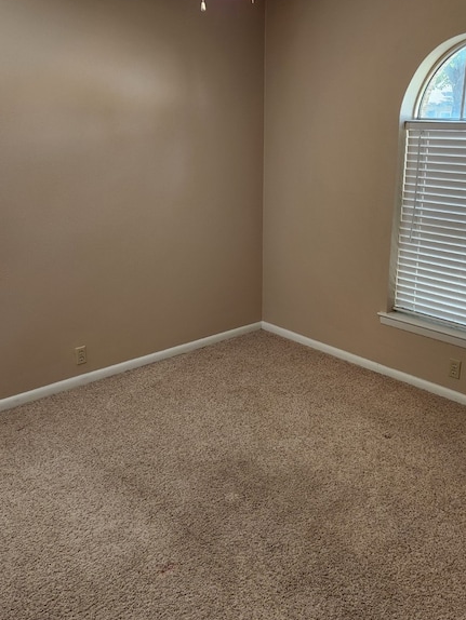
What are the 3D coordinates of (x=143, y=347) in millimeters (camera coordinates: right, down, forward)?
(-621, 255, 3978)

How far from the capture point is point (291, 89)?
3.92 meters

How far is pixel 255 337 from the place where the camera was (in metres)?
4.50

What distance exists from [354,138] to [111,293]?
6.08 feet

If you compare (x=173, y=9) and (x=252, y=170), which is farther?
(x=252, y=170)

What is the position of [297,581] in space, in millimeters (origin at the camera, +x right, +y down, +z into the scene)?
(241, 1005, 2149)

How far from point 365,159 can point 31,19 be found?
2089 mm

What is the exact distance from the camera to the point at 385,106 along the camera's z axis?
11.1ft

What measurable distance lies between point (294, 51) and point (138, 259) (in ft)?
5.83

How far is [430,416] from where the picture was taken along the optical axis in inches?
129

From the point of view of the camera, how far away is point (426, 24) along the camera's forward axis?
308 cm

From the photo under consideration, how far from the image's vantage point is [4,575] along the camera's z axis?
220 cm

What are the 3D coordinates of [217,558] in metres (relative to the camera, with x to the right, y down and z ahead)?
(-0.06, 0.97, 2.27)

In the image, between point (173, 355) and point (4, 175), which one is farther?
point (173, 355)

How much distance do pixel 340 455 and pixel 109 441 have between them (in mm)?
1215

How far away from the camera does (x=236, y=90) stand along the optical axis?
3.98 m

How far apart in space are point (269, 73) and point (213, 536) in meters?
3.14

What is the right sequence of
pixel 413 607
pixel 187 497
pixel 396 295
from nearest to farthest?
pixel 413 607
pixel 187 497
pixel 396 295

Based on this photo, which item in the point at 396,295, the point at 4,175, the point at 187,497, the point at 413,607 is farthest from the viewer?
the point at 396,295

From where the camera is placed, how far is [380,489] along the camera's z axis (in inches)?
105

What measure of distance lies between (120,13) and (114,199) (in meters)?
1.09

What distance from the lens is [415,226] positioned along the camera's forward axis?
350cm

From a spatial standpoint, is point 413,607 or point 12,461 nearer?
point 413,607
